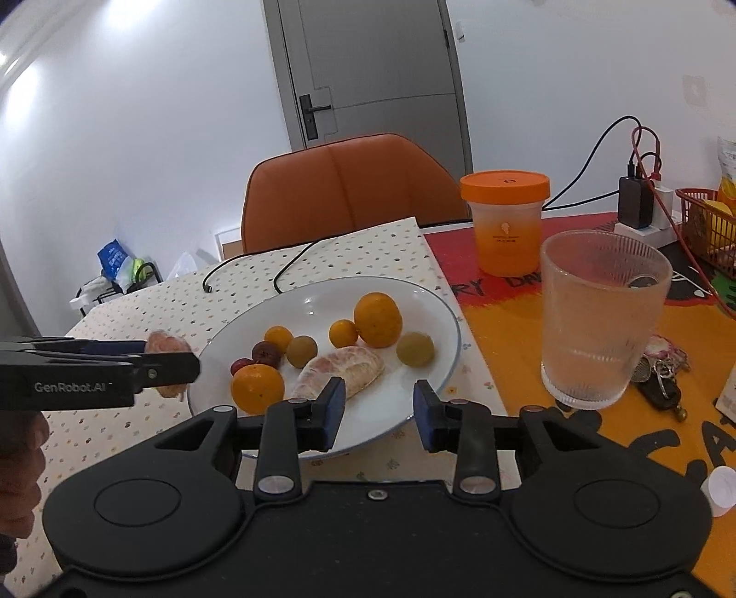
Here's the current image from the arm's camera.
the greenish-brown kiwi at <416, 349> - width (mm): 29
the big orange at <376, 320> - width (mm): 37
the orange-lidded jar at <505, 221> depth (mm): 336
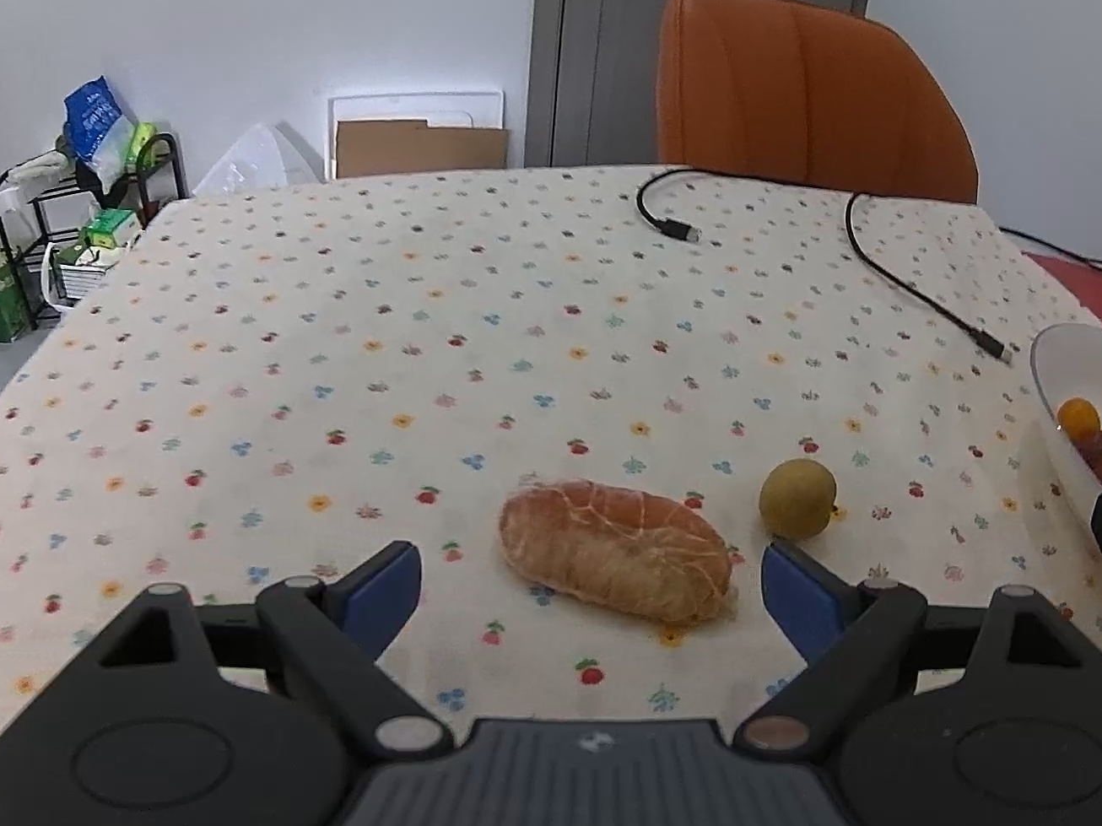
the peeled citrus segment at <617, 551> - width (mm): 36
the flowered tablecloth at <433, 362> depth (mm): 257
